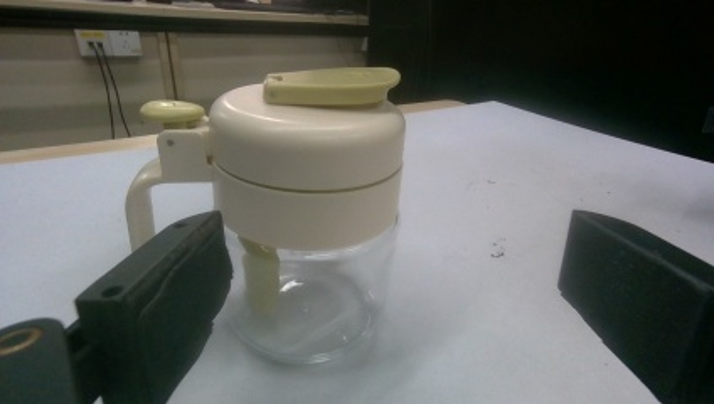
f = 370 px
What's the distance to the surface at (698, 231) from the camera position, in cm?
approximately 32.5 cm
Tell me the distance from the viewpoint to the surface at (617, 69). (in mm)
approximately 871 mm
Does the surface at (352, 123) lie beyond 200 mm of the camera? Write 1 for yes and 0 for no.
0
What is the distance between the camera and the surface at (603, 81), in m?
approximately 0.898 m
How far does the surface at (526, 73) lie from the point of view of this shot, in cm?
approximately 106.2 cm
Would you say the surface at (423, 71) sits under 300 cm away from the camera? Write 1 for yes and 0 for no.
1
